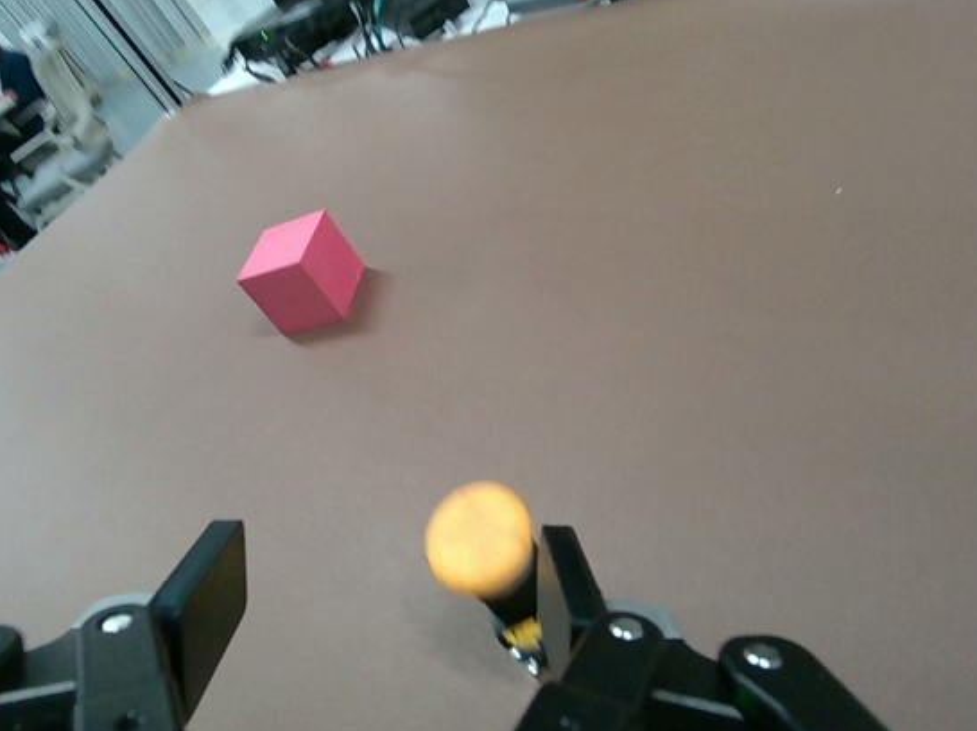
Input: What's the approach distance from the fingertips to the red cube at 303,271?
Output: 31.5 cm along the approach axis.
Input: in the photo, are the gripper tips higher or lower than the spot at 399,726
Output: The gripper tips are higher in the photo.
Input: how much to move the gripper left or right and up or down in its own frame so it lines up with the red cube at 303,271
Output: Move the gripper 7.9 cm to the left and 6.5 cm up.
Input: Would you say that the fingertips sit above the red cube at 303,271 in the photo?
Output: No.
